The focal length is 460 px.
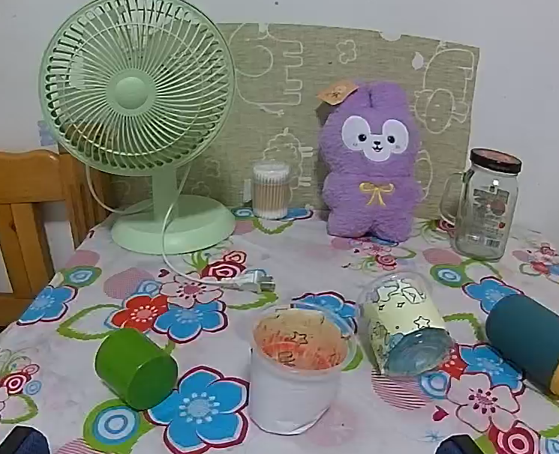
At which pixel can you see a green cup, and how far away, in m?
[133,371], 0.311 m

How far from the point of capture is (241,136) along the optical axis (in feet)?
2.27

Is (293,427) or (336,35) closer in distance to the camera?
(293,427)

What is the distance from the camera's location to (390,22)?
61.8 centimetres

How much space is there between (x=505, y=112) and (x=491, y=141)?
2.20 inches

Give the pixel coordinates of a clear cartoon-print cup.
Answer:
[401, 327]

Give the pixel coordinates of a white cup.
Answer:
(296, 373)

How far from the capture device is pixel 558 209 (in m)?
0.71

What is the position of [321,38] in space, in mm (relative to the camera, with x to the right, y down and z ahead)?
(65, -277, 633)

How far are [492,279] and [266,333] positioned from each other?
36.1 cm

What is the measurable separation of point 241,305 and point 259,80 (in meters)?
0.35

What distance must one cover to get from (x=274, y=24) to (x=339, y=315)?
1.390ft

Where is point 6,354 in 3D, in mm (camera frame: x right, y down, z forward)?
(-263, 116, 376)

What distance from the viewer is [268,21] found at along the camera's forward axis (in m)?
0.62

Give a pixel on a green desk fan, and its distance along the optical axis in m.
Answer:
[139, 114], 0.463 m

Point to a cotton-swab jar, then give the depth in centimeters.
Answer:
(268, 189), 67.3 centimeters

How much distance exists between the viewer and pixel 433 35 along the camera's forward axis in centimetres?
62.2

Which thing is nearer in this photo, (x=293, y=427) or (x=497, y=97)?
(x=293, y=427)

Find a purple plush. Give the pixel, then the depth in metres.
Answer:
(372, 159), 0.602 metres

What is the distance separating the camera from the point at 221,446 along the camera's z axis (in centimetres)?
30.2

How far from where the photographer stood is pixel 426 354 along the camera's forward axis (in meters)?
0.36

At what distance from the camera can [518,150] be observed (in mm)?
682

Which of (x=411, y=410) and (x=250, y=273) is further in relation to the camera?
(x=250, y=273)
